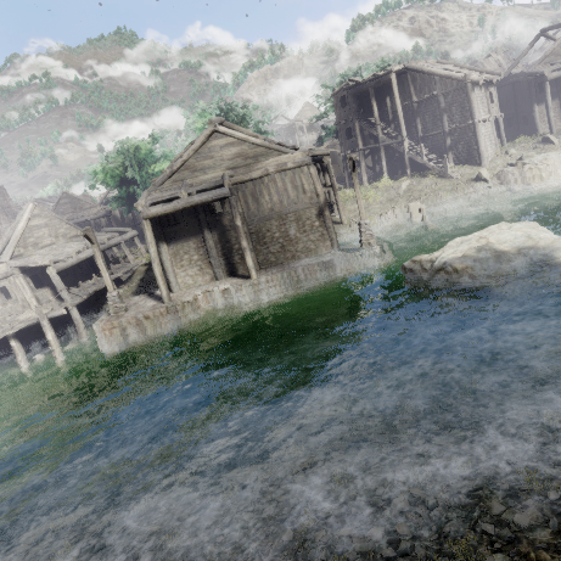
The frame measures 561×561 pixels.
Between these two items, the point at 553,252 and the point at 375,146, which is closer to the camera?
the point at 553,252

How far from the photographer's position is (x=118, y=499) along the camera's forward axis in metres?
9.43

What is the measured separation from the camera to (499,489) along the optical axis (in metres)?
5.80

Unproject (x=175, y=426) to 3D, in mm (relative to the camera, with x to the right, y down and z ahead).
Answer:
(-3009, 4216, 11927)

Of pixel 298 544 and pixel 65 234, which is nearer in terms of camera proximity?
pixel 298 544

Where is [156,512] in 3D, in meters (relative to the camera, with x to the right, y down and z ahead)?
(-2.47, 4.66, 8.39)

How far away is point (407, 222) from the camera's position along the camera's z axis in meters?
25.2

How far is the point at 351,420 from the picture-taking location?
30.5 ft

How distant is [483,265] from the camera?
1309 cm

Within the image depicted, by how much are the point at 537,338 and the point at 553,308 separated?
6.69ft

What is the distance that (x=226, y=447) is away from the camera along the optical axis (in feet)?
32.6

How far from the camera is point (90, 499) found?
387 inches

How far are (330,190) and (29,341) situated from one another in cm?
2232

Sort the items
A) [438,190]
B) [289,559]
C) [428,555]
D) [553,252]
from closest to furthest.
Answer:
[428,555] → [289,559] → [553,252] → [438,190]

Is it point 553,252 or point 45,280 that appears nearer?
point 553,252

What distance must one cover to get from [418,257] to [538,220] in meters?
9.15

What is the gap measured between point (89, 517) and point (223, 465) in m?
2.99

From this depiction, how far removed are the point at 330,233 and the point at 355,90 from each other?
1717 centimetres

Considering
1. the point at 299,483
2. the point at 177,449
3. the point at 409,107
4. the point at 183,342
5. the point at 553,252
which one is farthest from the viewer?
the point at 409,107

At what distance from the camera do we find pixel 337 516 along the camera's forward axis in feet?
21.2

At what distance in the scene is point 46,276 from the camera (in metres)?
26.2

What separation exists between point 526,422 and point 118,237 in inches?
1207

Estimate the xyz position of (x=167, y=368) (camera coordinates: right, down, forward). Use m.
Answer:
(-4.61, 3.55, 16.74)
